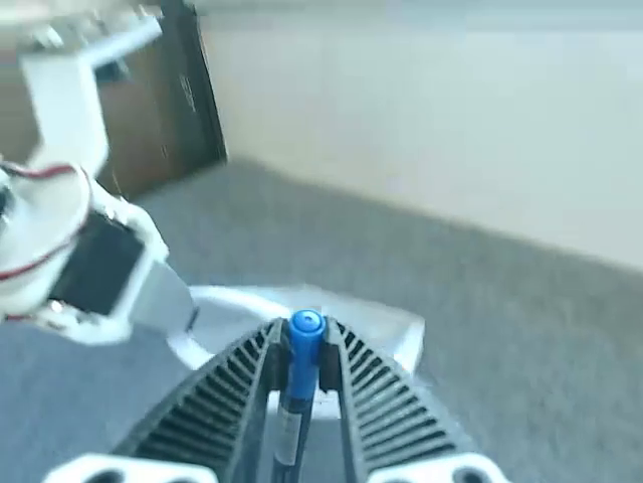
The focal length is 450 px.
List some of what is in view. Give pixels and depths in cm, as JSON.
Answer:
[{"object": "blue-capped pen", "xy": [306, 325], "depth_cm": 12.5}]

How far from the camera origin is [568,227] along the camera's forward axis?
46.8 cm

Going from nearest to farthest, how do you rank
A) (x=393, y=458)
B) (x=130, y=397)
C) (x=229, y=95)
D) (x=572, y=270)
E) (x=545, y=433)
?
1. (x=393, y=458)
2. (x=545, y=433)
3. (x=130, y=397)
4. (x=572, y=270)
5. (x=229, y=95)

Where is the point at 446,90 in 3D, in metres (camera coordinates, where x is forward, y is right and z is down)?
(0.471, 0.117, -0.157)

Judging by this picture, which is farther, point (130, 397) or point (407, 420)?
point (130, 397)

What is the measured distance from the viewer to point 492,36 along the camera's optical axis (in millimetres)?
416

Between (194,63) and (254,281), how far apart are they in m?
0.372

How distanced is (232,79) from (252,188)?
0.165m

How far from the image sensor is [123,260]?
174 millimetres

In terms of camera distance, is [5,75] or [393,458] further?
[5,75]

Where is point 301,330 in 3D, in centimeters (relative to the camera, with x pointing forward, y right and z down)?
(12.4, -0.9, 2.4)

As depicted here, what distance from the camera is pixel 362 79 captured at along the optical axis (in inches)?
20.69

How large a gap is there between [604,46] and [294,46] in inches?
13.37

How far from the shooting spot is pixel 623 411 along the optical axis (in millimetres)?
310

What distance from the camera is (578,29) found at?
0.373 metres

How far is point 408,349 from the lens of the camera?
0.371 meters

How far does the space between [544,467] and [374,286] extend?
21.2 cm

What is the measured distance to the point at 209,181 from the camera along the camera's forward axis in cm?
69.1
